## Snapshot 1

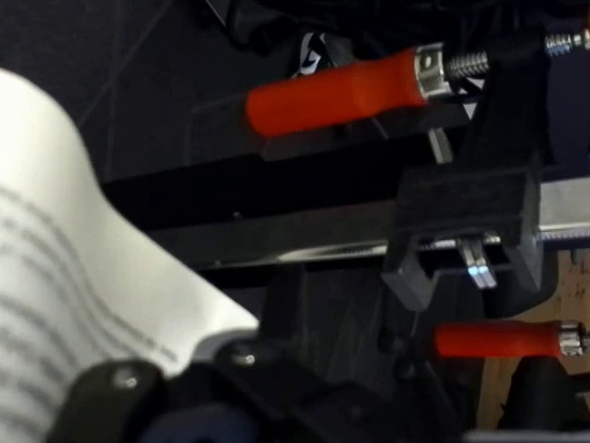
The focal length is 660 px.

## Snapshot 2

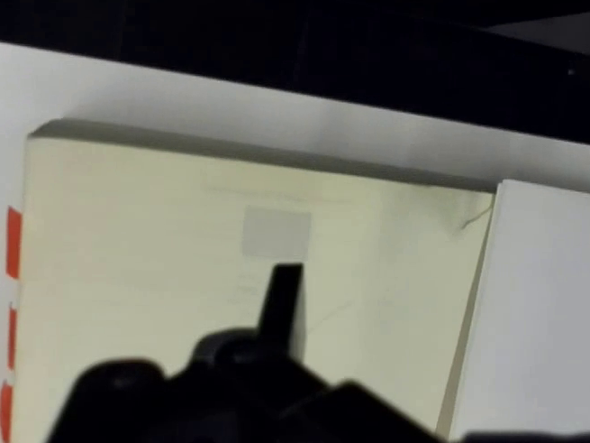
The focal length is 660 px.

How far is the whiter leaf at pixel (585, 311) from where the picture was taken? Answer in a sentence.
From the viewpoint of this photo, the whiter leaf at pixel (585, 311) is 31.9 centimetres away.

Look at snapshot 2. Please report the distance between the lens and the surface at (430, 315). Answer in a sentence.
The surface at (430, 315) appears at a camera distance of 27.3 centimetres.

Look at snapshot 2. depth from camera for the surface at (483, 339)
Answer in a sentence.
The surface at (483, 339) appears at a camera distance of 31.3 centimetres.

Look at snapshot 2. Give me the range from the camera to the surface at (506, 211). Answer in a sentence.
The z-distance from the camera to the surface at (506, 211) is 29.9 centimetres.

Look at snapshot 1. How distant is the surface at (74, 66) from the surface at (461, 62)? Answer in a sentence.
The real-world distance between the surface at (461, 62) and the surface at (74, 66) is approximately 99.8 centimetres.

